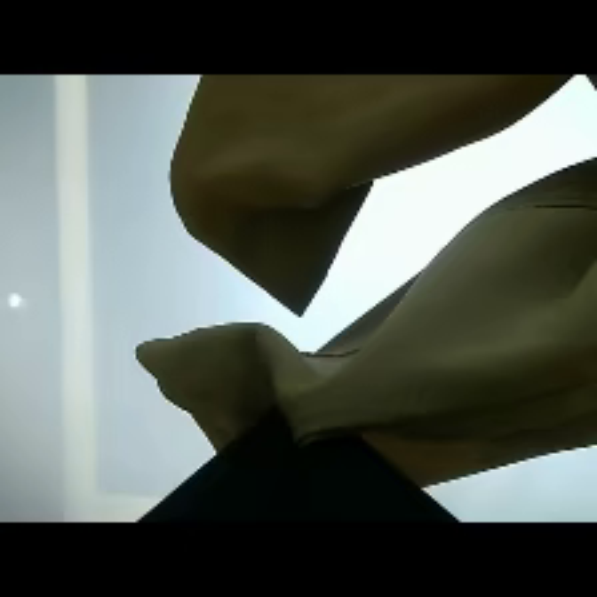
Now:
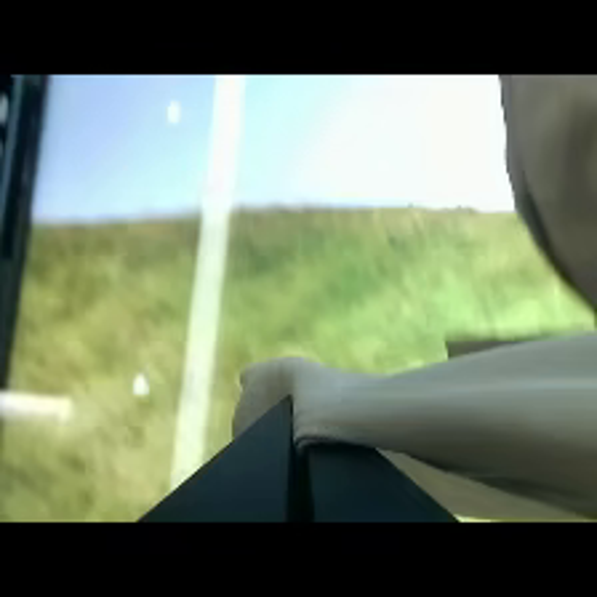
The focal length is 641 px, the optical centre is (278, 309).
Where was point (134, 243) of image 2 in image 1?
out of view
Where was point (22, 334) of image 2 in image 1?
out of view
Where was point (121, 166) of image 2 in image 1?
out of view
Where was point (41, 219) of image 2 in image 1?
out of view
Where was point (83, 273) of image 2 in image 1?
out of view
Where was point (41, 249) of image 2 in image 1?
out of view
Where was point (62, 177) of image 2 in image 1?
out of view
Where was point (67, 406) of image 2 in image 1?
out of view
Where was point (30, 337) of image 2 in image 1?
out of view
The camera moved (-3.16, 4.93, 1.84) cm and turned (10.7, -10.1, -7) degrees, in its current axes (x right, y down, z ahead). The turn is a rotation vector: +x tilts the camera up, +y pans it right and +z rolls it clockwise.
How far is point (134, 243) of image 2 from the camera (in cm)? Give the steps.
Match in image 1: out of view, so can't triangulate
Estimated depth ≈ 45.9 cm
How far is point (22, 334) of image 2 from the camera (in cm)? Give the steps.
Match in image 1: out of view, so can't triangulate
Estimated depth ≈ 51.5 cm
